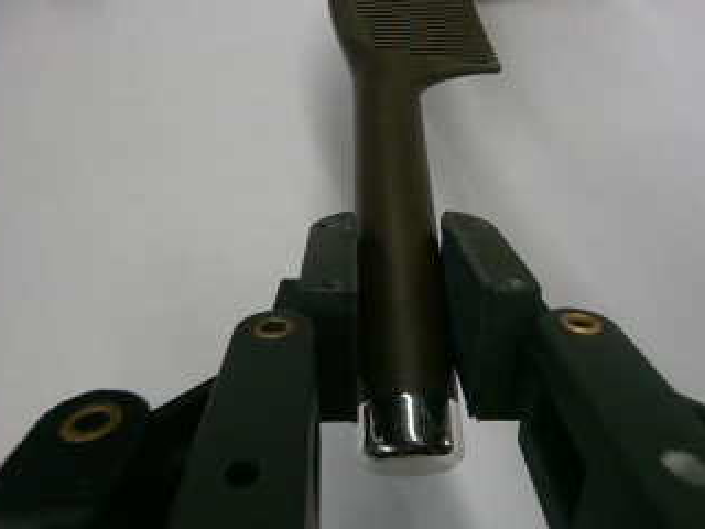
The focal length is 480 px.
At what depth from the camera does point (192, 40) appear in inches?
10.07

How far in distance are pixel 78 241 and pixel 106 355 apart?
0.184ft

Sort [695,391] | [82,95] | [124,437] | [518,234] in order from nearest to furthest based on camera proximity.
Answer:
[124,437]
[695,391]
[518,234]
[82,95]

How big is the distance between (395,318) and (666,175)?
0.155 meters

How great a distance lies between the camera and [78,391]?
169 mm

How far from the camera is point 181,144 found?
220mm

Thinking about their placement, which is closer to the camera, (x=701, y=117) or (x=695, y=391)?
(x=695, y=391)

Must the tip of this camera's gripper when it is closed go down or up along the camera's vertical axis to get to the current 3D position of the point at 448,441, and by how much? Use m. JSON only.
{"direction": "down", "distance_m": 0.023}

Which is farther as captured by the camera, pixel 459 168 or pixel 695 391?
pixel 459 168

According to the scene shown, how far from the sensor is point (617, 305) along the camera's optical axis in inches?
6.33

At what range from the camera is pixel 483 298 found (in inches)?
3.00

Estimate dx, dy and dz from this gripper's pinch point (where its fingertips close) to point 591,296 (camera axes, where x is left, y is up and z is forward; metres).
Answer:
(-0.071, -0.005, 0.051)

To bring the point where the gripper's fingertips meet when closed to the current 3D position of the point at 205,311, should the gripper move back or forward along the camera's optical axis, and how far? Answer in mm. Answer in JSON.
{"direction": "forward", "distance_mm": 66}

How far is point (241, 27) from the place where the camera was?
0.257 m

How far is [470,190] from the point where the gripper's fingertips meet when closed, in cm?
9.3

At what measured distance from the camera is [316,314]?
7.8 centimetres

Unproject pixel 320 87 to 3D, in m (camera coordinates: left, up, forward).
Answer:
(0.015, 0.084, 0.228)

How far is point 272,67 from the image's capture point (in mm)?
239

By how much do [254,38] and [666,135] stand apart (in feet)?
0.659

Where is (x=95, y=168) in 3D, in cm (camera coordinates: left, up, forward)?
(11.6, 4.4, 22.0)

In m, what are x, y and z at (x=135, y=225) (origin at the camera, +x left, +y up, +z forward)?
(0.090, 0.016, 0.201)

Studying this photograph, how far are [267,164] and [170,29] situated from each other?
0.119 meters

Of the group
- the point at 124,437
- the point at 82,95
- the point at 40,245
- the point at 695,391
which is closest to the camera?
the point at 124,437

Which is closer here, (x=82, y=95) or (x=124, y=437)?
(x=124, y=437)

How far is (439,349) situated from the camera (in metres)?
0.088

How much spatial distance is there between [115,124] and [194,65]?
5.0 cm

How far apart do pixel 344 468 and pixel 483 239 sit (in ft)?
0.294
